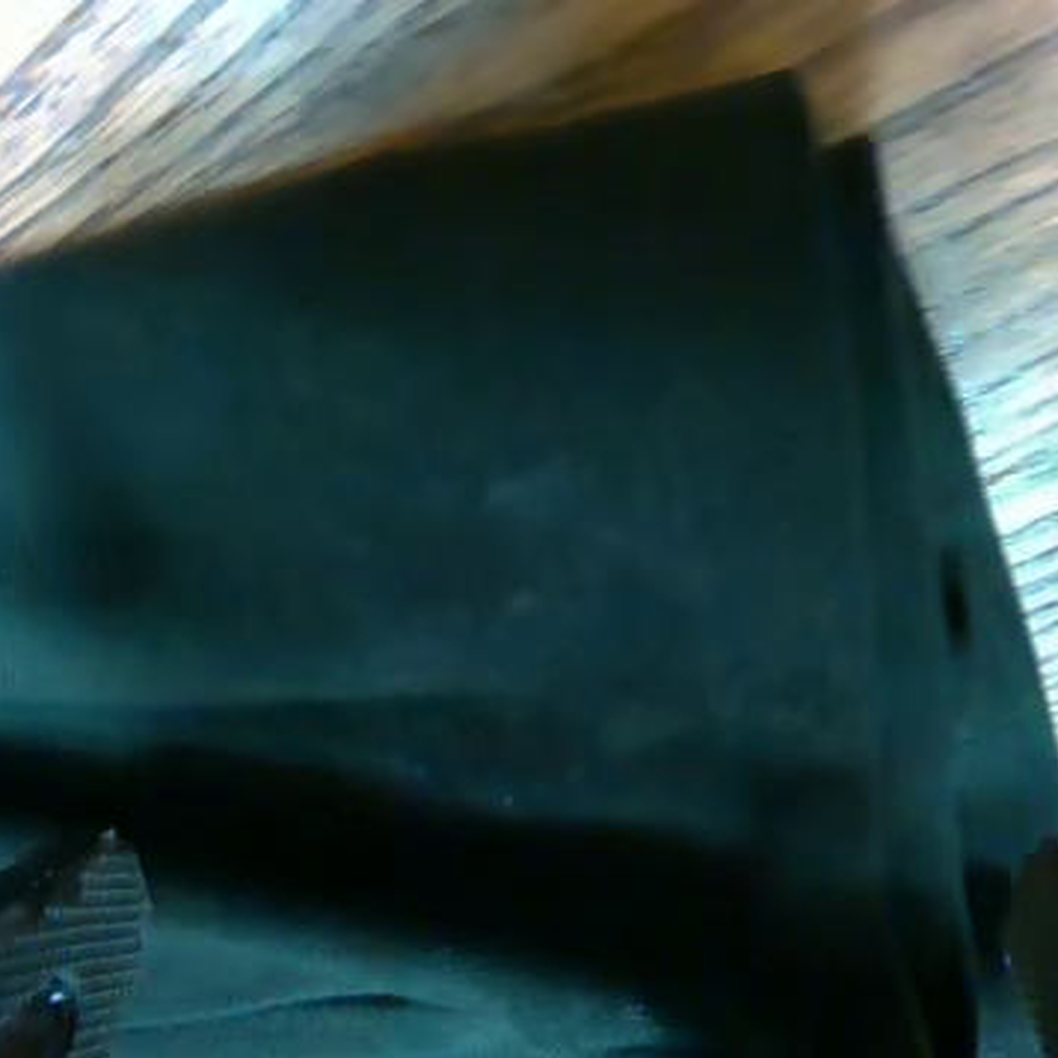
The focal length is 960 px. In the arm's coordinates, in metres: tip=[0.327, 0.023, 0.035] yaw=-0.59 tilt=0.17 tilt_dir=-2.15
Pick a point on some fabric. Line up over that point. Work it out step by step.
Fabric: pixel (368, 537)
Going straight down, the gripper lands at: (575, 633)
Gap right in the picture: about -0.025 m
Gap up in the picture: about 0.014 m
Picture right, in the arm's axes = (cos(yaw), sin(yaw)) = (cos(-0.59), sin(-0.59)) = (0.831, -0.556)
Picture up, in the arm's axes = (-sin(yaw), cos(yaw)) = (0.556, 0.831)
Move = gap right * picture right + gap up * picture up = -0.025 * (0.831, -0.556) + 0.014 * (0.556, 0.831) = (-0.013, 0.026) m
New position = tip + move = (0.327, 0.023) + (-0.013, 0.026) = (0.314, 0.049) m
Length of the move = sqrt((-0.013)^2 + 0.026^2) = 0.029 m
Lined up before the move (within 0.02 m)? 0.029 >= 0.02, so no
